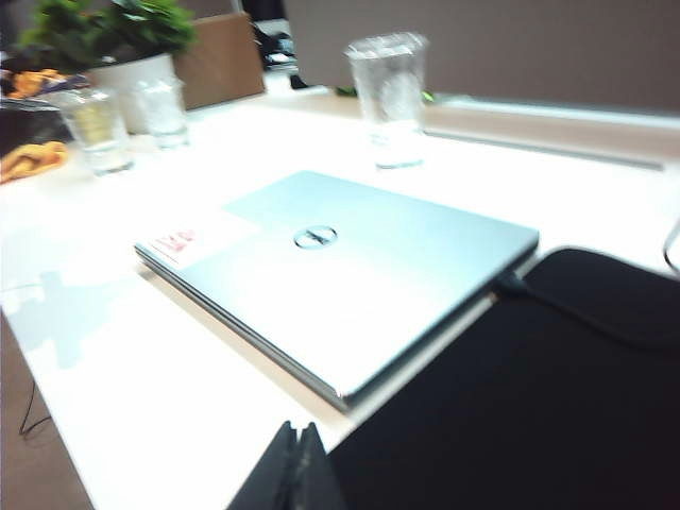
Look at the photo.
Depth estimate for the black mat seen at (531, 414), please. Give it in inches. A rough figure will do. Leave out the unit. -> 10
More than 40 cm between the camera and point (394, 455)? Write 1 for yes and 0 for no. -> 0
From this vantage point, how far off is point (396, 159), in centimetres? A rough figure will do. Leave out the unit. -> 59
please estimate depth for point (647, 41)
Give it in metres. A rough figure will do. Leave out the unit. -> 0.57
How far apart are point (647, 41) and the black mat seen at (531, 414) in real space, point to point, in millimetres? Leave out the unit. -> 518
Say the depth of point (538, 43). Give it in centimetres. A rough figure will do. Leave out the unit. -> 66
